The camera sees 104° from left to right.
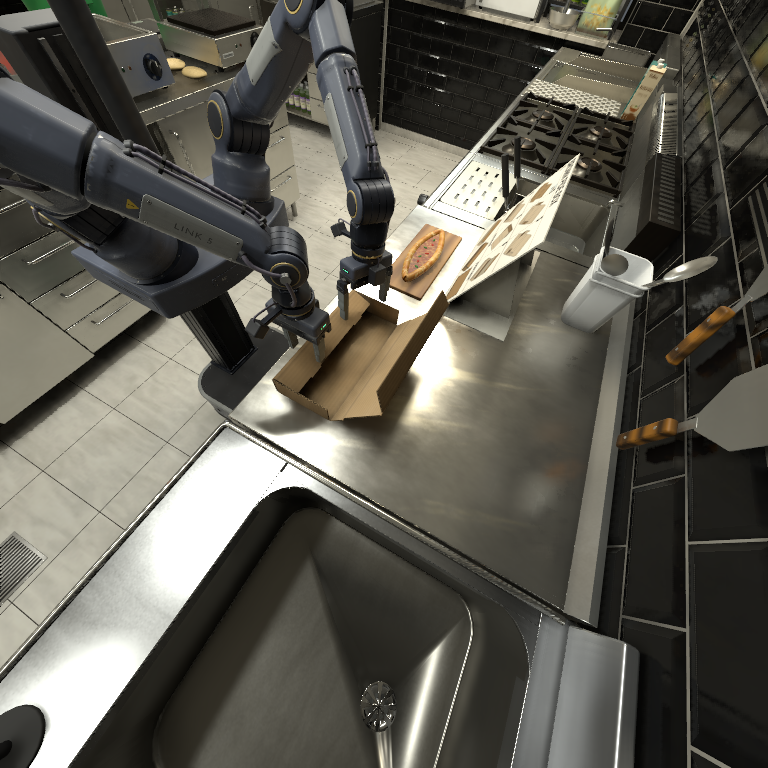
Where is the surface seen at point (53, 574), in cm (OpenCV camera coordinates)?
(-128.7, 74.2, 117.0)

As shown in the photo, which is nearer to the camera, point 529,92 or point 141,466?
point 141,466

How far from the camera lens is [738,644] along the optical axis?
0.978 ft

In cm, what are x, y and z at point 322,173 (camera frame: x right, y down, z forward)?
(-57.3, -196.2, 279.9)

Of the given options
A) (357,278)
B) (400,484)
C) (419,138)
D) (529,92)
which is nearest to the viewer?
(400,484)

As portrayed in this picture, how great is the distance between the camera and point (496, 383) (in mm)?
700

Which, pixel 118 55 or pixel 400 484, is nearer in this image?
pixel 400 484

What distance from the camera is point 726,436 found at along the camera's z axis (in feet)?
1.272

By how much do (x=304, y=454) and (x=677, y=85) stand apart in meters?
2.491

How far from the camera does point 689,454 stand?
454mm

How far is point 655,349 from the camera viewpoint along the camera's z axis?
652 mm

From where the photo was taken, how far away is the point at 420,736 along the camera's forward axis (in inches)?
22.74

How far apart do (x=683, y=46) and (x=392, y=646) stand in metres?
3.344

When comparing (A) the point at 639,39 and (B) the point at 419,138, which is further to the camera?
(B) the point at 419,138

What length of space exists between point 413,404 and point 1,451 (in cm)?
197.4

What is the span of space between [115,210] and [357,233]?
348 mm

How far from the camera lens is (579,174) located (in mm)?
1291

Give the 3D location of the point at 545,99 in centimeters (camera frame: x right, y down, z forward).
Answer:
(87.3, -153.8, 162.3)

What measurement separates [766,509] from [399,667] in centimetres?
66.5

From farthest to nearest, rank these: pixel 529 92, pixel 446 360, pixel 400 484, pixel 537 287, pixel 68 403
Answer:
pixel 529 92, pixel 68 403, pixel 537 287, pixel 446 360, pixel 400 484

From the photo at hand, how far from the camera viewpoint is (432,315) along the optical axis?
56.5cm

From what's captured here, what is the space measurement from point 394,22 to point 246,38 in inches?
80.68

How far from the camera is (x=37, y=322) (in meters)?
1.253
